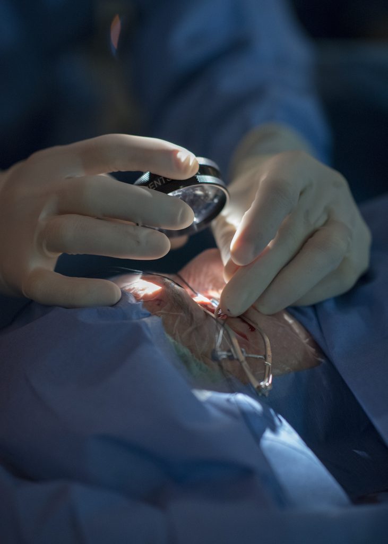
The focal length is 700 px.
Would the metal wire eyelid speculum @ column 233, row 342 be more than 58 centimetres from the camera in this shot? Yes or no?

No.

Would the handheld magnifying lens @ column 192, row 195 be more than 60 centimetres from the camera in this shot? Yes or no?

No.

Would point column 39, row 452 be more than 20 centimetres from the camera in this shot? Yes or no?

Yes.

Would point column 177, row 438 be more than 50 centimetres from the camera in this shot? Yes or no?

No.

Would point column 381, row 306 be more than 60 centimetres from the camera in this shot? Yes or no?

No.

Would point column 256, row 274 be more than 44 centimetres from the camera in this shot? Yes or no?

No.

